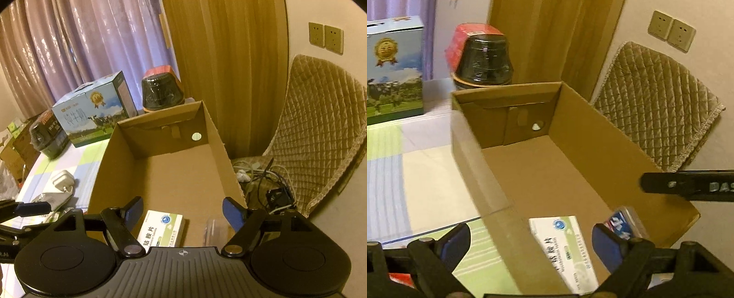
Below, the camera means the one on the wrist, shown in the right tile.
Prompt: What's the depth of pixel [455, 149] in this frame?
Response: 15.4 inches.

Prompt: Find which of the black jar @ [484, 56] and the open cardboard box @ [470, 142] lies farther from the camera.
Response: The black jar.

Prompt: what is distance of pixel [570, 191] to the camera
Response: 16.9 inches.

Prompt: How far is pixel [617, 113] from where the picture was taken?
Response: 33.5 inches.

